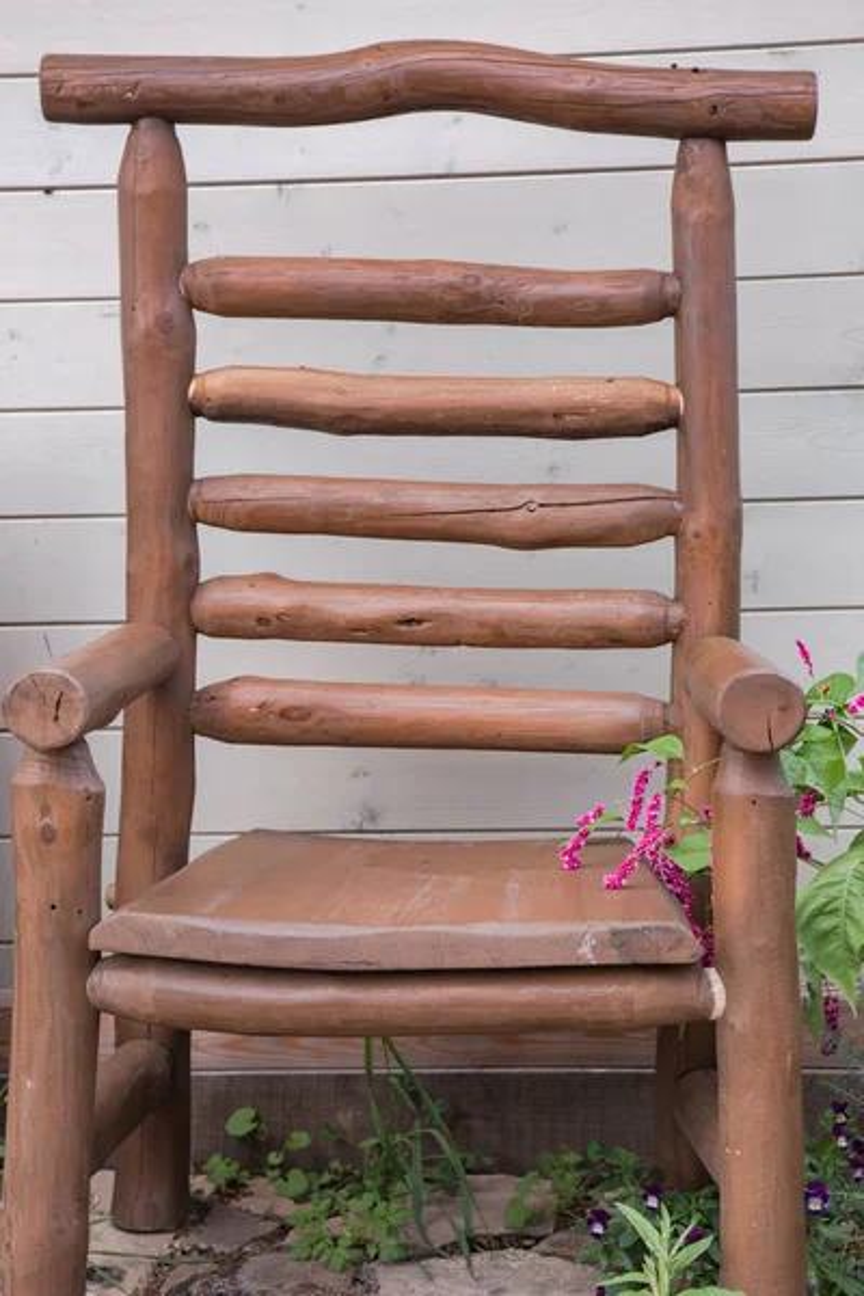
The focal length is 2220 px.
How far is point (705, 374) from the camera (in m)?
2.159
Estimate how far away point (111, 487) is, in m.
2.481
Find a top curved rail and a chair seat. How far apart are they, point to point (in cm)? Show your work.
Top curved rail: pixel (435, 87), depth ≈ 216.3 cm
Chair seat: pixel (398, 906), depth ≈ 186.7 cm
Gap in the image plane ≈ 76.5 cm
Depth gap = 216.3 - 186.7 = 29.6 cm
Straight-line distance = √(gap in the image plane² + depth gap²) = √(76.5² + 29.6²) = 82.0 cm
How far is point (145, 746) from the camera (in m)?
2.146
